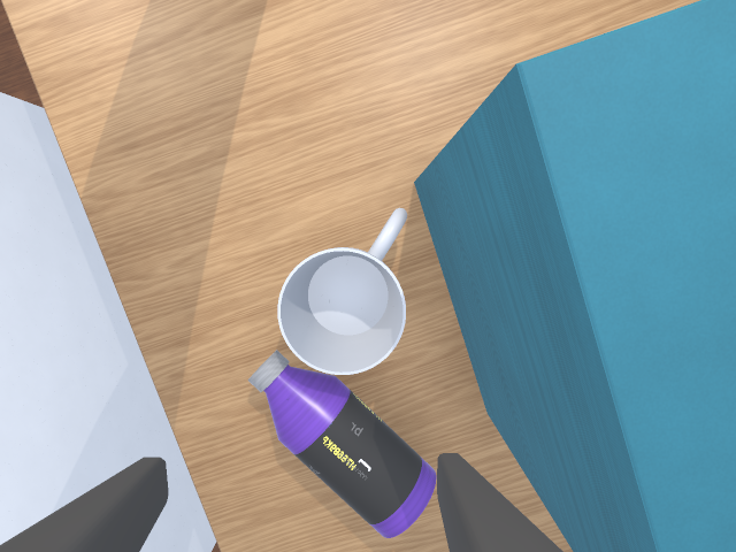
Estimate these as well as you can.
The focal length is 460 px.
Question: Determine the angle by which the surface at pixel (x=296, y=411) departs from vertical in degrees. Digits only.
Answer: 59

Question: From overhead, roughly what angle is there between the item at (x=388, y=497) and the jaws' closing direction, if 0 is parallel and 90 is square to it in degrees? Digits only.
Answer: 45

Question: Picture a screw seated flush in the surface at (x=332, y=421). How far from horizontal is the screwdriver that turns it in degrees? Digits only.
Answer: 60

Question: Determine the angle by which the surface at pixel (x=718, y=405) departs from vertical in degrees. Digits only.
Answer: 90

